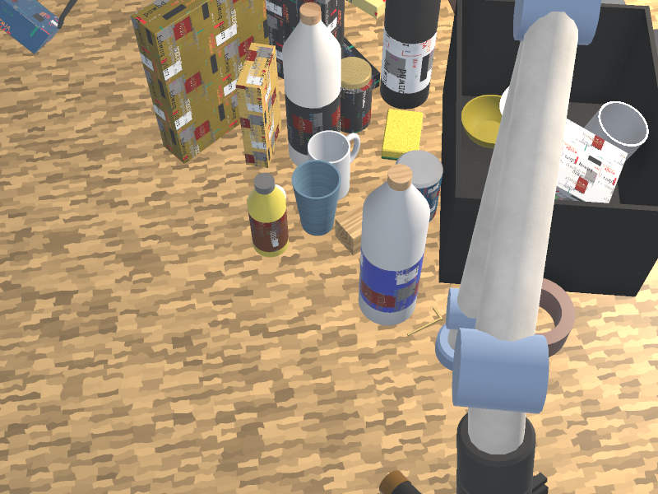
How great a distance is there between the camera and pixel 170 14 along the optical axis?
1248 millimetres

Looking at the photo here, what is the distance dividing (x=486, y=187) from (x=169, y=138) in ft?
2.26

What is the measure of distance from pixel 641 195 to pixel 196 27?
71.2 cm

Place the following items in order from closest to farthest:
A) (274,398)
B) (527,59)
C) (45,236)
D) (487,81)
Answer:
1. (527,59)
2. (274,398)
3. (45,236)
4. (487,81)

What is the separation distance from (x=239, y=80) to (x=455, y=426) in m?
0.60

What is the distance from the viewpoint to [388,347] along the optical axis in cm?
127.6

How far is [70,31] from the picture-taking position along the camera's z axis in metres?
1.65

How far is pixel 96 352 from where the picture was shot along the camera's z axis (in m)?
1.27

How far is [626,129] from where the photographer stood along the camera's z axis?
133.0cm

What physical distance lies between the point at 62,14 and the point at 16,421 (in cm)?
61.7

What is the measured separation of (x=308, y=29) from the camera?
1234mm

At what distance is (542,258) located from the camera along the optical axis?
636 mm

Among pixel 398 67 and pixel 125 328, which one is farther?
pixel 398 67

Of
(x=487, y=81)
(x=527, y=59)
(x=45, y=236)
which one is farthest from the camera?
(x=487, y=81)

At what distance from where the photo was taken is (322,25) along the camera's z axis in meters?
1.25

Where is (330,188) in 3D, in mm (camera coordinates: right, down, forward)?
(2, -92, 1358)

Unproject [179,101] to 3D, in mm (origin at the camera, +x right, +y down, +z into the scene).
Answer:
(-234, -228, 1357)

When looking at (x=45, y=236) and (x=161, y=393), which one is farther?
(x=45, y=236)

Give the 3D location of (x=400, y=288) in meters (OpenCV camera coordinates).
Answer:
(0.099, 0.058, 1.208)

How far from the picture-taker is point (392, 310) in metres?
1.26

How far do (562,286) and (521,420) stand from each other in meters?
0.72

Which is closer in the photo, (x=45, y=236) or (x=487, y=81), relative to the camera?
(x=45, y=236)

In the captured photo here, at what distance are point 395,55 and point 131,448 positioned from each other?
74.8 centimetres
